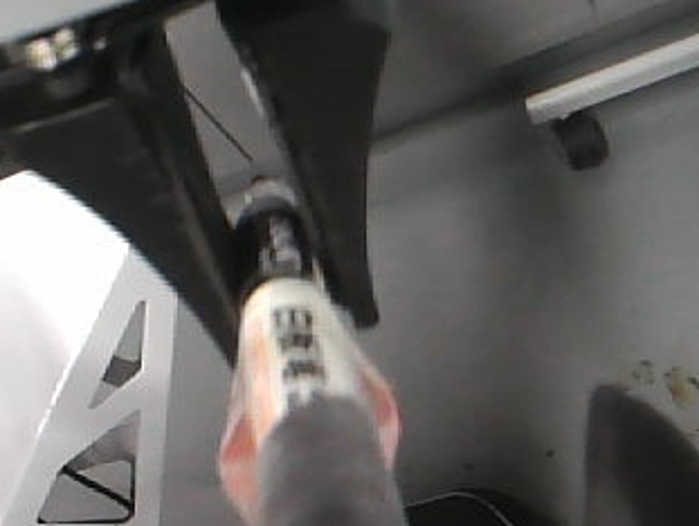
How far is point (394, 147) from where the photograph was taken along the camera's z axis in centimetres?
135.2

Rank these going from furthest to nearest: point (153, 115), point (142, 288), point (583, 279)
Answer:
point (583, 279)
point (142, 288)
point (153, 115)

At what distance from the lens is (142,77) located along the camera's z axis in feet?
0.535

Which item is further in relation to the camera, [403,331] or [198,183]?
[403,331]

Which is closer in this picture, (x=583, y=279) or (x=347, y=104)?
(x=347, y=104)

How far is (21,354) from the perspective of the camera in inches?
19.65

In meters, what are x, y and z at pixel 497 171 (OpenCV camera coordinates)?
(0.171, -0.105, 1.291)

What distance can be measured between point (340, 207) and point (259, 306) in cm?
2.3

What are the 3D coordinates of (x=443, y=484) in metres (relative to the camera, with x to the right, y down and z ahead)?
(0.096, 0.227, 1.161)

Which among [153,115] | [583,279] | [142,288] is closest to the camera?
[153,115]

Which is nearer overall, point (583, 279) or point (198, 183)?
point (198, 183)

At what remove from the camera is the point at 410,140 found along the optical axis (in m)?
1.348

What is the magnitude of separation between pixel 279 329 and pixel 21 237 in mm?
346

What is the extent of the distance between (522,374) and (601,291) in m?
0.119

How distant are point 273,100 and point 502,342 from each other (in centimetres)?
105.1

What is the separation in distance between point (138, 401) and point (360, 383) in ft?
1.259

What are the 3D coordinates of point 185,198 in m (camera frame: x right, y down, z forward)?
(-0.027, -0.010, 0.179)

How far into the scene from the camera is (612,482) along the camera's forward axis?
10.8cm

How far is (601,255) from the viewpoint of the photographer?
47.18 inches

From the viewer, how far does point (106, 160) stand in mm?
169

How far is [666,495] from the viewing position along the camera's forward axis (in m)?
0.099

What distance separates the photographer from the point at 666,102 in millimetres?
1239

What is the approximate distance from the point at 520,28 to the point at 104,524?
76.9 centimetres
